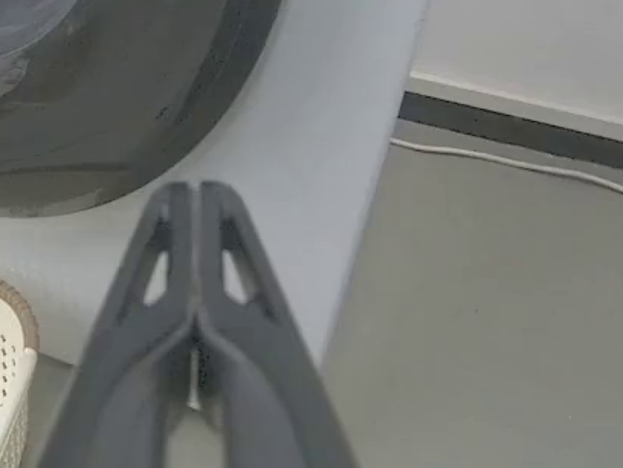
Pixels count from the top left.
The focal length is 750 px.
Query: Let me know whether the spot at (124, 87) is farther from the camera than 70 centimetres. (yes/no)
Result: no
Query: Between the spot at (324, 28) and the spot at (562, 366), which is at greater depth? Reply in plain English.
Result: Measured from the camera, the farther of the spot at (324, 28) and the spot at (562, 366) is the spot at (562, 366).
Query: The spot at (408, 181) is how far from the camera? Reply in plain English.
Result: The distance between the lens and the spot at (408, 181) is 95.4 centimetres.
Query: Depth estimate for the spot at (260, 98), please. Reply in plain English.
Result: Looking through the camera, the spot at (260, 98) is about 41.2 centimetres away.
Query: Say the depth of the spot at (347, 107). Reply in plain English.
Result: Along the camera's viewing axis, the spot at (347, 107) is 40.5 centimetres out.
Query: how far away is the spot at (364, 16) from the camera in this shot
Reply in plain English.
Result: In camera coordinates, the spot at (364, 16) has a depth of 36.7 centimetres.
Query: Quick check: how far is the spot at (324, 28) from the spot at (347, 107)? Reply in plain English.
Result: The distance from the spot at (324, 28) to the spot at (347, 107) is 4.7 centimetres.
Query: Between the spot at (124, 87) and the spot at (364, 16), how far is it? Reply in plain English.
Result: A string stretched from the spot at (364, 16) to the spot at (124, 87) would measure 12.5 centimetres.
